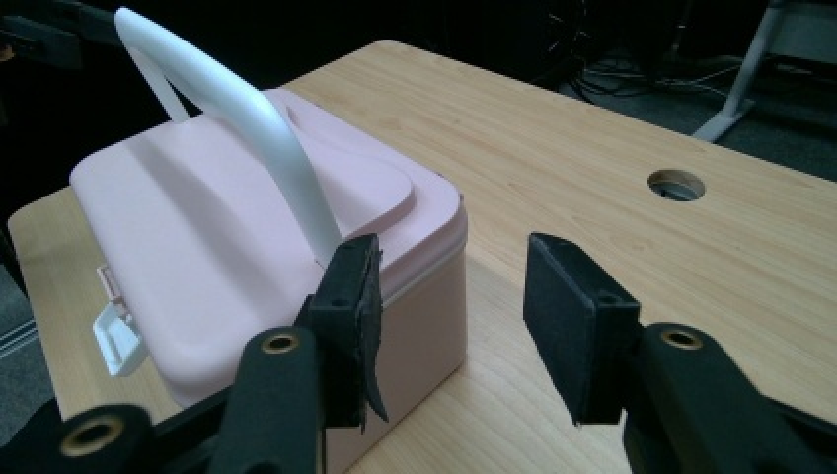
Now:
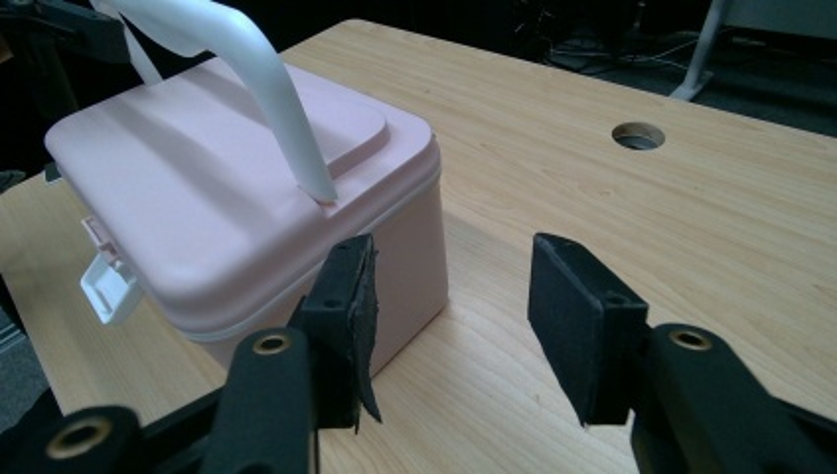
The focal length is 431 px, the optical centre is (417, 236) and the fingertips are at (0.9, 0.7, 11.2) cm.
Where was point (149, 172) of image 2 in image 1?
[165, 226]
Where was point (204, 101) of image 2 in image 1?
[229, 148]
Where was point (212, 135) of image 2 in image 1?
[233, 188]
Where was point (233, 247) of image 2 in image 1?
[243, 327]
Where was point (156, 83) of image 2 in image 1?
[183, 121]
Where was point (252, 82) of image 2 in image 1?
[270, 163]
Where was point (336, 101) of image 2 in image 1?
[361, 157]
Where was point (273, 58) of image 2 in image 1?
[290, 140]
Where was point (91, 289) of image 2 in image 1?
[103, 334]
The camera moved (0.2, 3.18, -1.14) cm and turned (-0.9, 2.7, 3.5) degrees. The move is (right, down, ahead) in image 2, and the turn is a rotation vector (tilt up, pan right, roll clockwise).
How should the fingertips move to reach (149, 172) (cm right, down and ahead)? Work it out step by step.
Match in image 1: (165, 226)
Lens distortion: small
Without the rotation = (165, 226) rotated by (0.9, -2.7, -3.5) degrees = (137, 235)
Disparity in y = 235 - 172 = 63 px
Pixels from centre = 235 - 236 = -1 px
Depth = (focal length * move down - pixels from centre * move ahead) / disparity = (431 * 3.18 - (-1) * (-1.14)) / 63 = (1370.58 - 1.14) / 63 = 1369.44 / 63 = 21.7 cm
Right of the camera ≈ -13.7 cm
Down from the camera ≈ -3.2 cm
Offset = (right, down, depth) - fingertips = (-13.7, -3.2, 21.7) - (0.9, 0.7, 11.2) = (-14.6, -3.9, 10.5) cm
Between the fingers? no
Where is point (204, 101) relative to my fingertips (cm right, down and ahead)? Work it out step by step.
Match in image 1: (229, 148)
Lens distortion: small
Without the rotation = (229, 148) rotated by (0.9, -2.7, -3.5) degrees = (198, 151)
Disparity in y = 151 - 101 = 50 px
Pixels from centre = 151 - 236 = -85 px
Depth = (focal length * move down - pixels from centre * move ahead) / disparity = (431 * 3.18 - (-85) * (-1.14)) / 50 = (1370.58 - 96.9) / 50 = 1273.68 / 50 = 25.5 cm
Right of the camera ≈ -12.8 cm
Down from the camera ≈ -8.0 cm
Offset = (right, down, depth) - fingertips = (-12.8, -8.0, 25.5) - (0.9, 0.7, 11.2) = (-13.7, -8.7, 14.3) cm
Between the fingers? no
